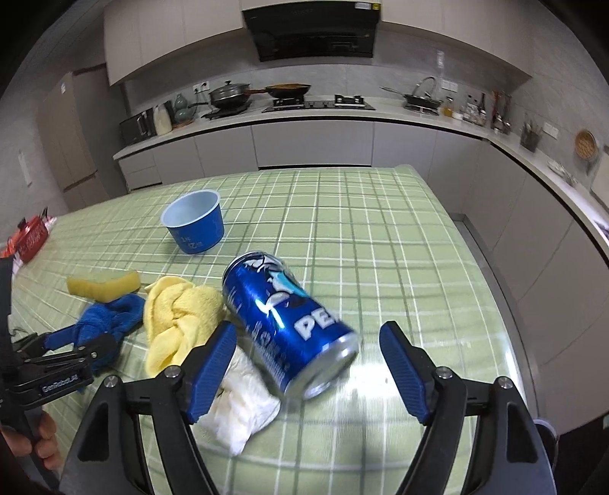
**Question:** Depth estimate for the crumpled white paper tissue at (244, 411), please. [mm] No need to be exact.
**Answer:** 116mm

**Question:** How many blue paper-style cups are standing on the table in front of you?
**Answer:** Just one.

**Question:** In terms of depth, which comes first from the camera: the surface at (405, 430) or the surface at (146, 249)?
**Answer:** The surface at (405, 430)

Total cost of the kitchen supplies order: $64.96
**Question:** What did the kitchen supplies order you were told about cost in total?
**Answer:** $64.96

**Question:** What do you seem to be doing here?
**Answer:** I seem to be picking up or tidying items on the table.

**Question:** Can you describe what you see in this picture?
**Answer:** A gripper reaches over a table with a green checked tablecloth holding a can, a cup and some crumpled cloths, with a kitchen counter and stove behind it.

**Question:** Need the closer of the surface at (154, 158) and the blue aluminium soda can at (286, 320) to the camera.
**Answer:** The blue aluminium soda can at (286, 320)

